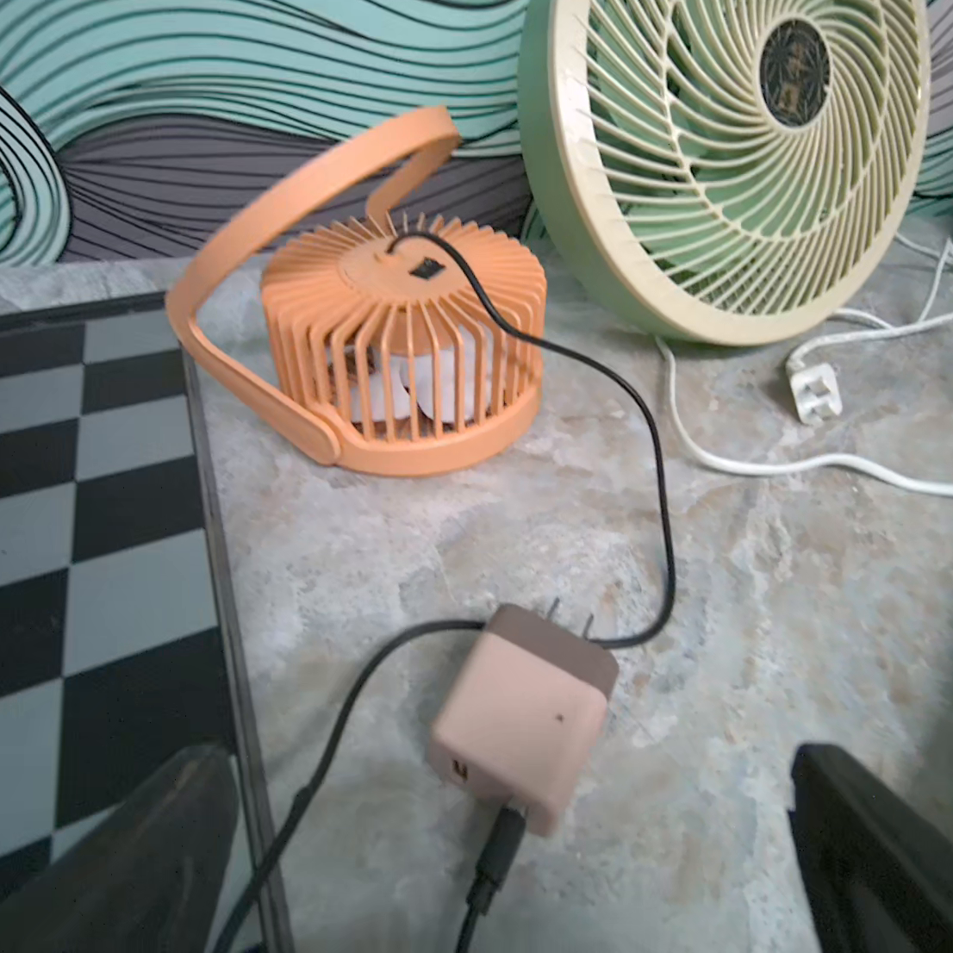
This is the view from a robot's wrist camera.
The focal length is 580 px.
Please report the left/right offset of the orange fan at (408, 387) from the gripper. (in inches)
Something like 1.6 inches left.
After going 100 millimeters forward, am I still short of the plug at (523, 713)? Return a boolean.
false
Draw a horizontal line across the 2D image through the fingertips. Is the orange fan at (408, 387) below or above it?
The orange fan at (408, 387) appears above the fingertips in the 2D image.
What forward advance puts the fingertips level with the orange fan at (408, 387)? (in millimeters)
Around 145 millimeters to go.
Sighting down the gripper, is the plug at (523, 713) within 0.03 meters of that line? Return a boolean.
false
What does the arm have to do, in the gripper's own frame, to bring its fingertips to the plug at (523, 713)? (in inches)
It's 0.1 inches right, 1.7 inches down and 1.7 inches forward in the gripper's frame.
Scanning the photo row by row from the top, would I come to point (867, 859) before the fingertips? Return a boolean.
False.
